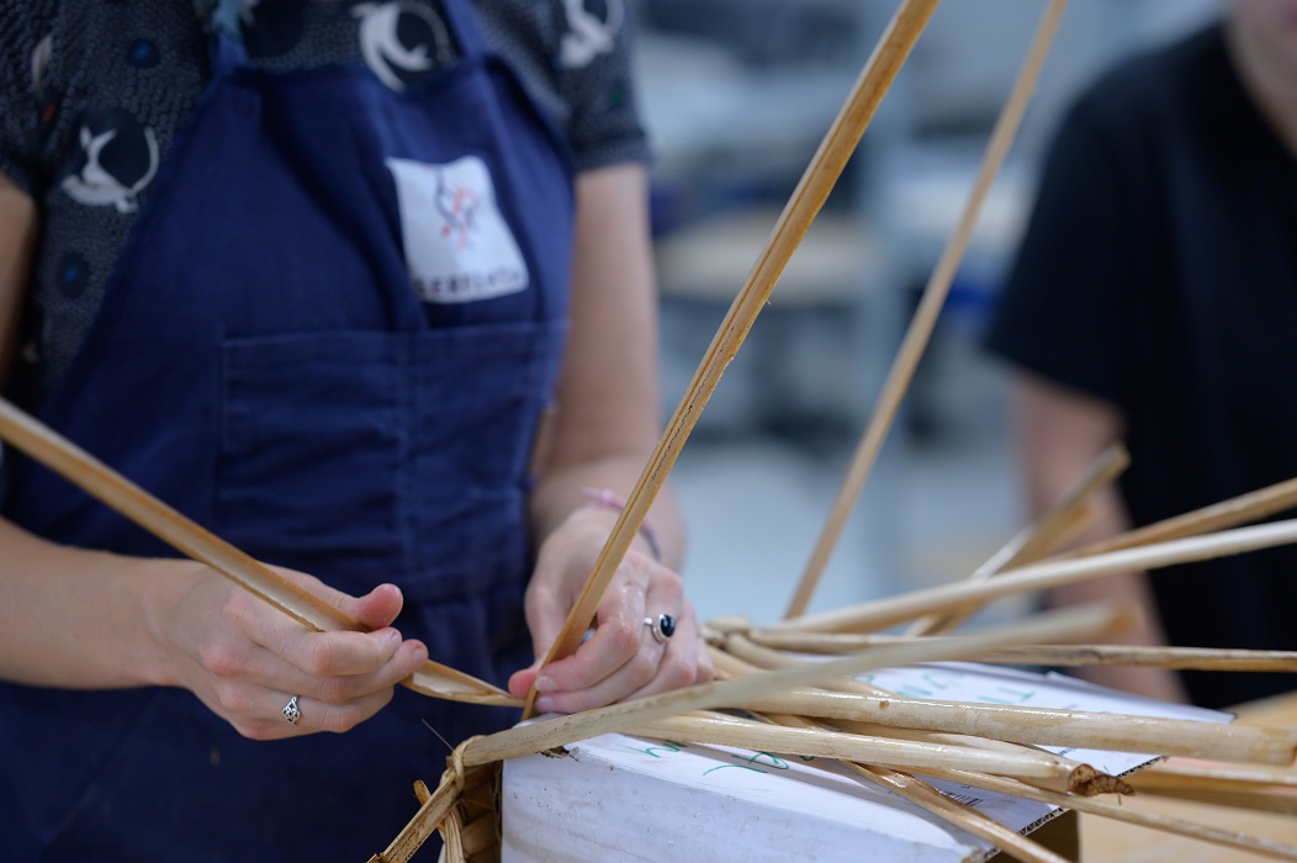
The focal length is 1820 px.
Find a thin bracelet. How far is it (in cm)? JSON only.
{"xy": [620, 506], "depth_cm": 96.5}
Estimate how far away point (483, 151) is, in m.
1.000
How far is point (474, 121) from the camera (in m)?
0.994
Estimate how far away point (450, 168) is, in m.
0.974
